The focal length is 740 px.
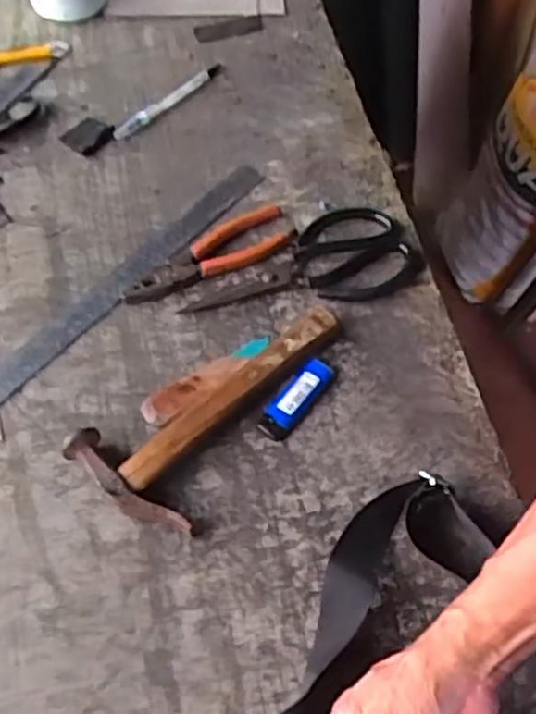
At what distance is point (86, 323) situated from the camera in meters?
0.666

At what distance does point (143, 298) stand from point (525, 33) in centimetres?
188.1

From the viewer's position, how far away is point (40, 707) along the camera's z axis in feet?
1.590

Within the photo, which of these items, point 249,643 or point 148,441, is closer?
point 249,643

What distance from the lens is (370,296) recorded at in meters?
0.678

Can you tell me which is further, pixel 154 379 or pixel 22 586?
pixel 154 379

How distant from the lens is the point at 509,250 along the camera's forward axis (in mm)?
1550

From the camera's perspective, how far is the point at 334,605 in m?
0.510

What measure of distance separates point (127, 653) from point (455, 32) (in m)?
1.924

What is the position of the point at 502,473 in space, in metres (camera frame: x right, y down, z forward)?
(0.188, 0.094, 0.578)

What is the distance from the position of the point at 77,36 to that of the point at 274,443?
574 millimetres

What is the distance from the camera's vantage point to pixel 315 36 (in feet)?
2.914

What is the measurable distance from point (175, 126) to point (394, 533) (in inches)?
19.24

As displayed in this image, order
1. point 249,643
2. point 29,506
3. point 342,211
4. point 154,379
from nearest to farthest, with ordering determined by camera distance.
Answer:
point 249,643
point 29,506
point 154,379
point 342,211

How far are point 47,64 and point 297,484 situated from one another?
58.5cm

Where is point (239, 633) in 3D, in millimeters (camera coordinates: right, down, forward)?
(-20, 196, 510)

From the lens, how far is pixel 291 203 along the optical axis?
2.429 feet

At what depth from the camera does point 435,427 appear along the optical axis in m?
0.604

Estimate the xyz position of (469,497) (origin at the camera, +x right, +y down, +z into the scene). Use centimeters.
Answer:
(15.8, 11.0, 56.6)

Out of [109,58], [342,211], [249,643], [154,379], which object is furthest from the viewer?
[109,58]

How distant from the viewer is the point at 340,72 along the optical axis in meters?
0.843

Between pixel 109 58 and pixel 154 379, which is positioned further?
pixel 109 58

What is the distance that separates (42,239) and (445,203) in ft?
4.300
